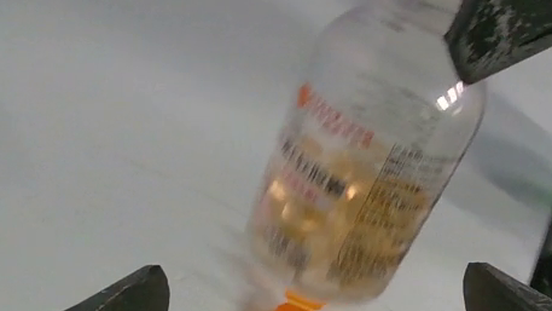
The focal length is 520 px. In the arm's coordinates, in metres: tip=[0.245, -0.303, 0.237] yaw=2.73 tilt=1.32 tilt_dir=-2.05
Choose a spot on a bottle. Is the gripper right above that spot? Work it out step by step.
Bottle: pixel (385, 114)
Where the gripper would land: (314, 275)
Error right in the picture ≈ 0.006 m
Error up in the picture ≈ 0.027 m
Picture right, in the arm's axes = (cos(yaw), sin(yaw)) = (cos(2.73), sin(2.73)) = (-0.916, 0.400)
Picture up, in the arm's axes = (-sin(yaw), cos(yaw)) = (-0.400, -0.916)
Move = error right × picture right + error up × picture up = 0.006 × (-0.916, 0.400) + 0.027 × (-0.400, -0.916) = (-0.016, -0.022) m
Goal = tip + move = (0.245, -0.303) + (-0.016, -0.022) = (0.229, -0.325) m
Distance to move = √((-0.016)² + (-0.022)²) = 0.027 m
Lined up (within 0.02 m)? 0.027 ≥ 0.02, so no
